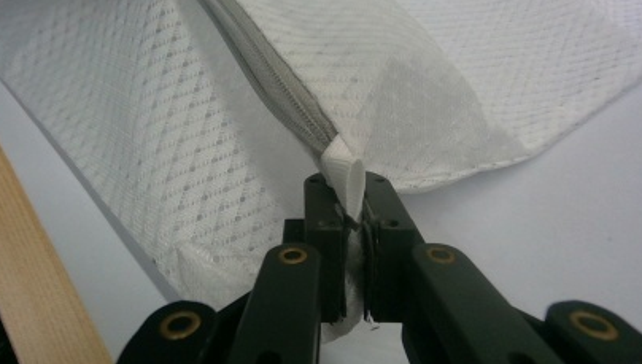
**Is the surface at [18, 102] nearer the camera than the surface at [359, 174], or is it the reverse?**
the surface at [359, 174]

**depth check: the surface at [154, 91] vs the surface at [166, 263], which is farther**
the surface at [154, 91]

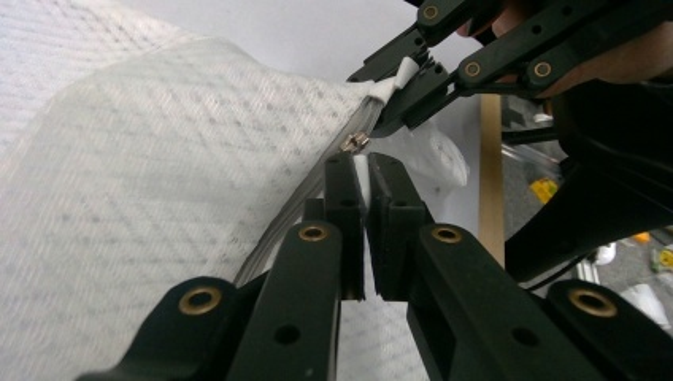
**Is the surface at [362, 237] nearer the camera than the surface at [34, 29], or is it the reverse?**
the surface at [362, 237]

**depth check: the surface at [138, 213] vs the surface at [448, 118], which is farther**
the surface at [448, 118]

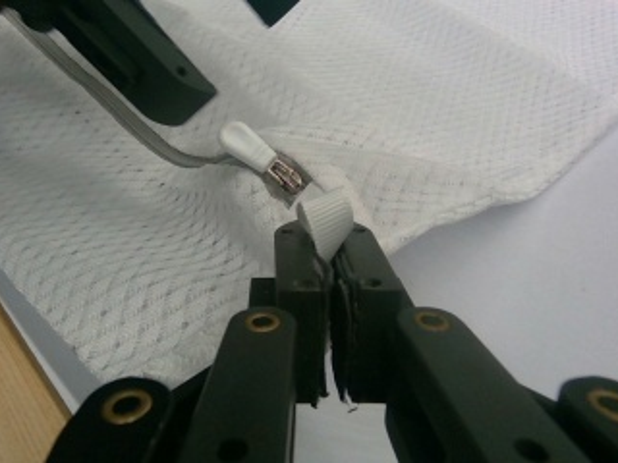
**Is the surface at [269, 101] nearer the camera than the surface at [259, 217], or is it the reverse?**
the surface at [259, 217]

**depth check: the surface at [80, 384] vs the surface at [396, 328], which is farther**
the surface at [80, 384]

